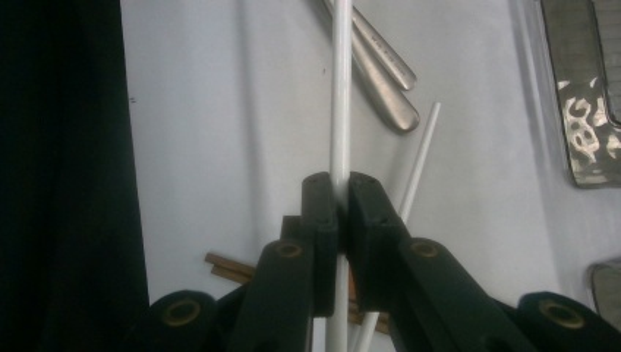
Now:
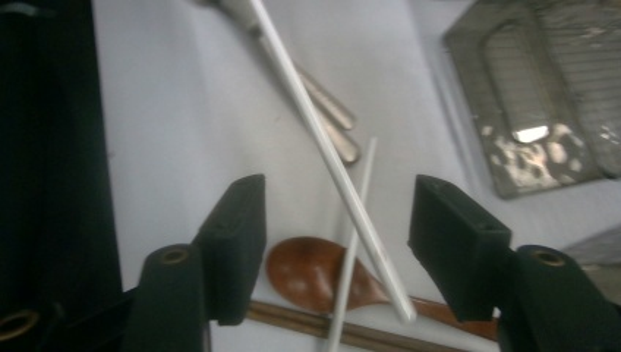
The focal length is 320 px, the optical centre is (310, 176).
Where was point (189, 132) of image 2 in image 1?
[220, 80]
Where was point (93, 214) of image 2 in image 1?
[113, 165]
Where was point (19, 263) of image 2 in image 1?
[39, 210]
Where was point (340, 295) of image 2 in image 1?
hidden
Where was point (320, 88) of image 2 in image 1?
[377, 36]
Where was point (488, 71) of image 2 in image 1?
[596, 27]
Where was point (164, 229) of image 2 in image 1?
[189, 191]
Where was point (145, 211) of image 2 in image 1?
[168, 169]
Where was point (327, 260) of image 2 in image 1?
hidden
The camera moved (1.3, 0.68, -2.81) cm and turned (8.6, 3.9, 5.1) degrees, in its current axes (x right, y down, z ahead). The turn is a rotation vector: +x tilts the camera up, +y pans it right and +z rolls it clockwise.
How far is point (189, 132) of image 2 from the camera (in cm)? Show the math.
Same point in image 1: (220, 80)
Lens distortion: small
Corrected for the turn = (220, 80) rotated by (-8.6, -3.9, -5.1) degrees = (193, 138)
Shift in y = 138 - 132 = 6 px, too small to triangulate
Depth by eye ≈ 20.0 cm
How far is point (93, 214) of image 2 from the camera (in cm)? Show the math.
Same point in image 1: (113, 165)
Lens distortion: small
Corrected for the turn = (113, 165) rotated by (-8.6, -3.9, -5.1) degrees = (81, 233)
Shift in y = 233 - 214 = 19 px
Pixels from centre = 233 - 176 = 57 px
Depth = (focal length * move down - pixels from centre * move ahead) / shift = (320 * 0.68 - 57 * (-2.81)) / 19 = (217.6 - (-160.17)) / 19 = 377.77 / 19 = 19.9 cm
